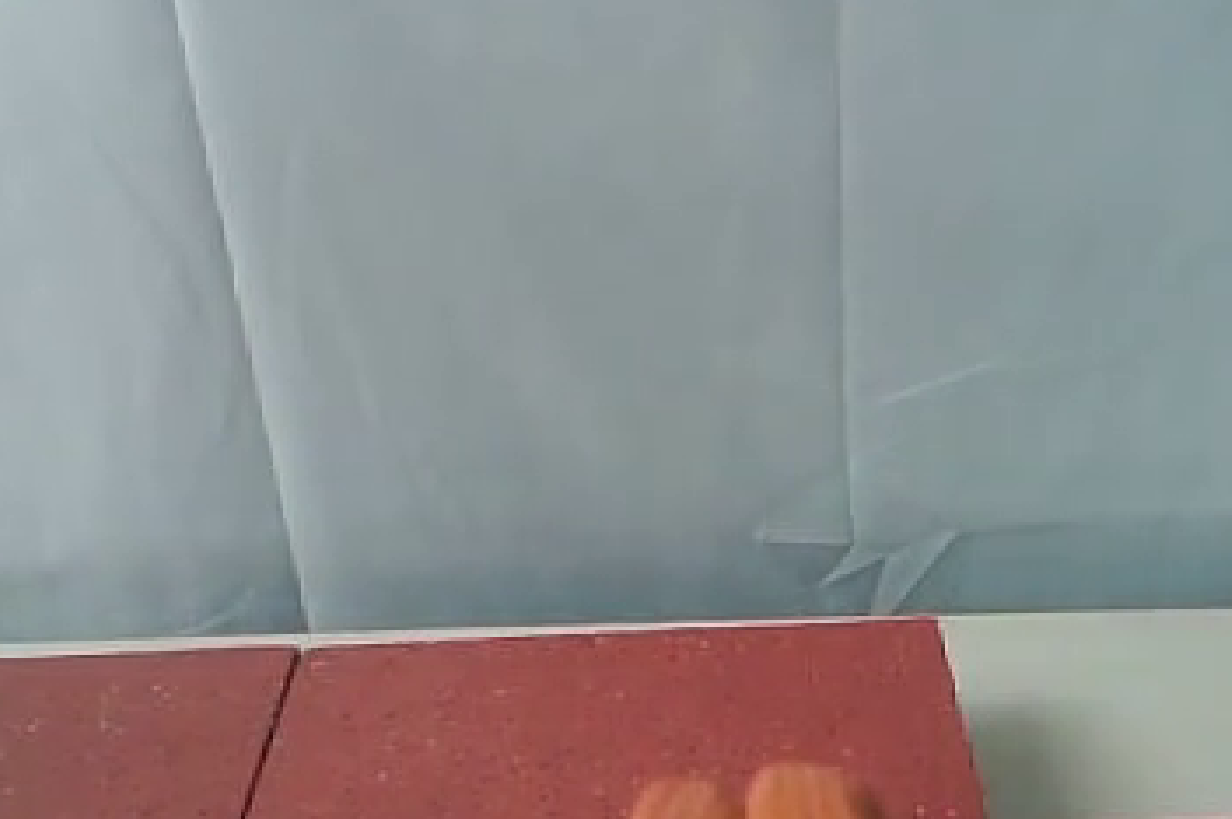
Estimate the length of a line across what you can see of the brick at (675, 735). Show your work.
Physical size ≈ 23.4 cm
Edge pixels: (269, 757), (961, 721)
Size in the image = √((961 − 269)² + (757 − 721)²) = 693 px
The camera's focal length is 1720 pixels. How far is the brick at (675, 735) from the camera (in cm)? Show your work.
Distance = focal length × physical size ÷ size in the image = 1720 × 23.4 ÷ 693 = 58.1 cm
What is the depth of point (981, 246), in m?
0.69
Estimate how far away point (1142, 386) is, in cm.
72.2
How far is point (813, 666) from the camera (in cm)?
62.0
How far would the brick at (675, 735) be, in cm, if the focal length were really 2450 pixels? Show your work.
Distance = focal length × physical size ÷ size in the image = 2450 × 23.4 ÷ 693 = 82.7 cm
